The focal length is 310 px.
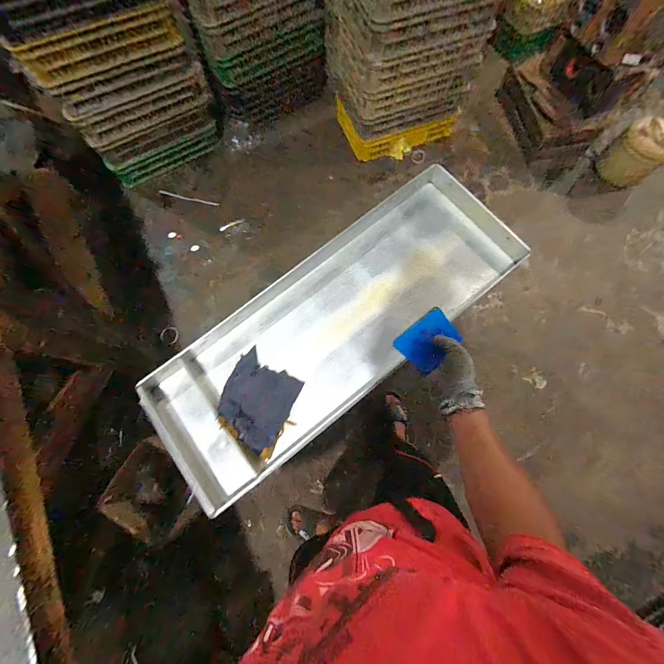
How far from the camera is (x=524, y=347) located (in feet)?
5.25

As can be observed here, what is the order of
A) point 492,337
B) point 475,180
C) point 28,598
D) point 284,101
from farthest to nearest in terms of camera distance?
point 475,180
point 284,101
point 492,337
point 28,598

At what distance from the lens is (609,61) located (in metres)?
1.52

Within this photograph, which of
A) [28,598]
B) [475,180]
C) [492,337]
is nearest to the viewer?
[28,598]

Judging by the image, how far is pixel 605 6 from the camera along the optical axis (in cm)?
147.4

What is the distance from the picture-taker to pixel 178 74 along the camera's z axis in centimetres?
150.0

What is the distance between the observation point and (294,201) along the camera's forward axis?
207.5cm

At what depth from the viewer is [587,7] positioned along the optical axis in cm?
153.9

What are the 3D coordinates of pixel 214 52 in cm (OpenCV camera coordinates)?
(-58.3, -138.3, 153.0)

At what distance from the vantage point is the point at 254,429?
0.74 metres

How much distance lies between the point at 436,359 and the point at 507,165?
6.669 ft

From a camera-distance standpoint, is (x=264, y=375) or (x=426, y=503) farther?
(x=264, y=375)

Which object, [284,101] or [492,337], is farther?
[284,101]

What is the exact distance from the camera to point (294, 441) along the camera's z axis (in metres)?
0.75

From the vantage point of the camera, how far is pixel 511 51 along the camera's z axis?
6.309 ft

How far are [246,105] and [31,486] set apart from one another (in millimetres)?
1998

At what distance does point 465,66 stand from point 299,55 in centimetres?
88.1

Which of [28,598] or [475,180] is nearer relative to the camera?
[28,598]

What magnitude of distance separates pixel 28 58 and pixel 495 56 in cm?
244.4

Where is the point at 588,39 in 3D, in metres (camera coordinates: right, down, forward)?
(1.296, -1.480, 1.566)

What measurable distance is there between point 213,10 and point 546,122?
185.9cm

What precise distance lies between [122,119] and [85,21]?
356mm

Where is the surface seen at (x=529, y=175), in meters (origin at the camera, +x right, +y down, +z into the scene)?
(1.271, -1.008, 1.995)
